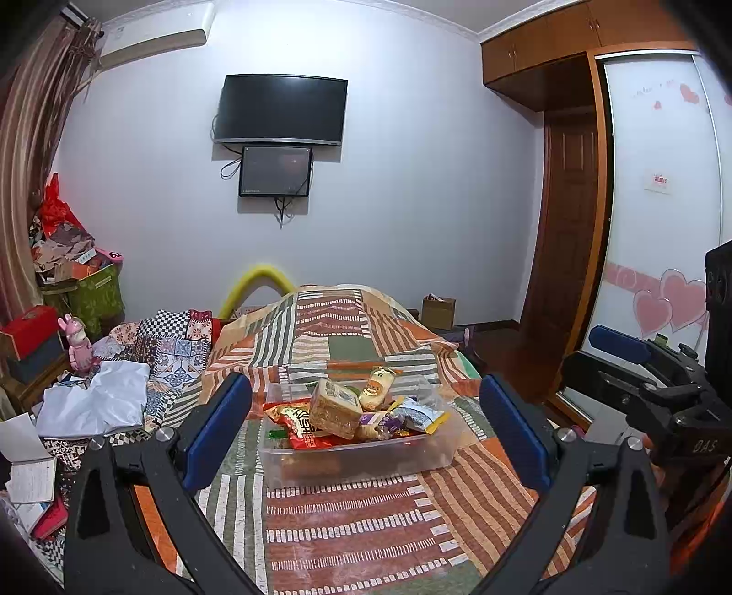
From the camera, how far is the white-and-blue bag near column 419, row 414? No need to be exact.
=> 325 mm
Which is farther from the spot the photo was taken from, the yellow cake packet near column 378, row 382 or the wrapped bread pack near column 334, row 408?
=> the yellow cake packet
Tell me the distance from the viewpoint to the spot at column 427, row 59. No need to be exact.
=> 1420 mm
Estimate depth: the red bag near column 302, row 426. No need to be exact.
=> 288 mm
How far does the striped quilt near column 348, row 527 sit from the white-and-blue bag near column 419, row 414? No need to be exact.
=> 165 mm
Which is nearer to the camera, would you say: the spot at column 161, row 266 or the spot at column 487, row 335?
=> the spot at column 161, row 266
